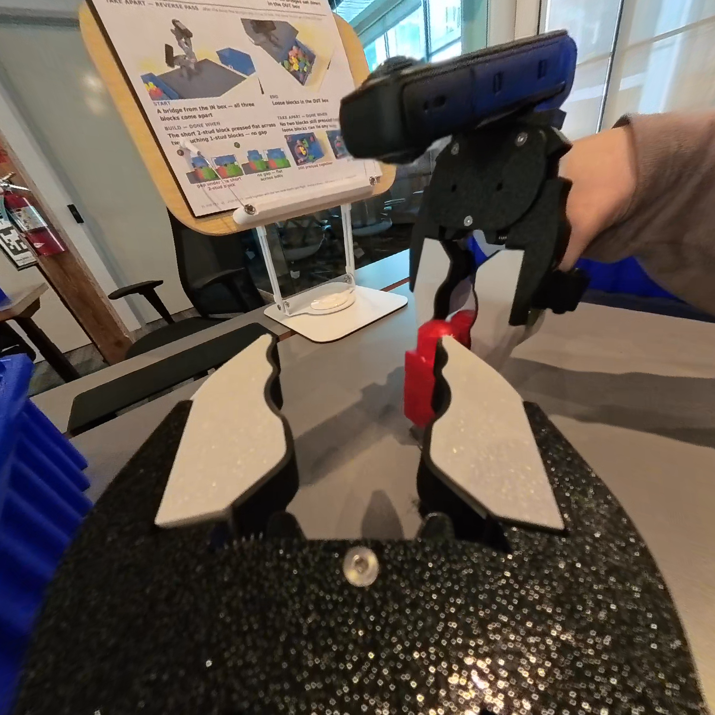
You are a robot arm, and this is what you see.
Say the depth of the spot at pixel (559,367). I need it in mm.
The spot at pixel (559,367) sits about 267 mm away.
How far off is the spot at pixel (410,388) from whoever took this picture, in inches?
Estimated at 8.3 in.
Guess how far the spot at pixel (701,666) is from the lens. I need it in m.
Its depth is about 0.110 m.
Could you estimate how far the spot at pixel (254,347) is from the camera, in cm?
Estimated at 11.4 cm.
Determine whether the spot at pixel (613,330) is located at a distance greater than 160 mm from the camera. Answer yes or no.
yes
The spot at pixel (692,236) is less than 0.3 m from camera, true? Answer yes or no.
yes
